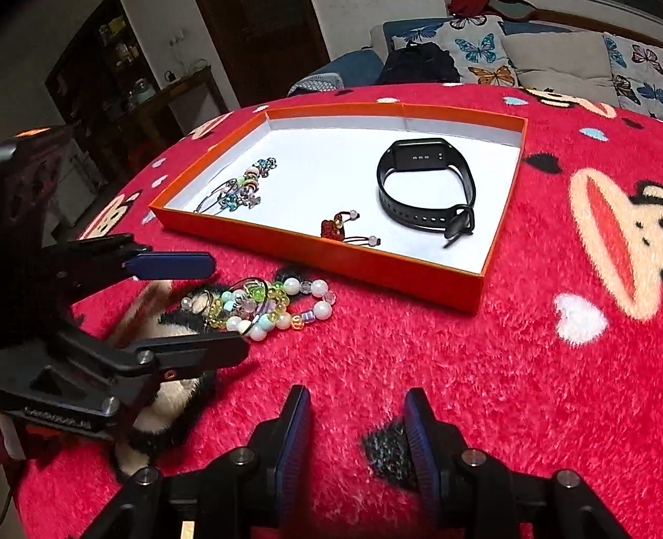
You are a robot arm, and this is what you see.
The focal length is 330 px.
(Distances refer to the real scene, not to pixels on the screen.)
Q1. distance between pixel (143,343) and pixel (83,367)? Reply in plain English.
A1. Roughly 30 mm in a straight line.

Q2. How far apart are pixel (274,490) and pixel (293,517) in real space, point to point? Reply in plain English.
A2. Looks like 58 mm.

Q3. How far is pixel (215,80) from where the picture was taken? Reply in plain English.
A3. Depth: 2228 mm.

Q4. What's the depth of pixel (138,154) in this frame? Reply in plain English.
A4. It's 2319 mm away.

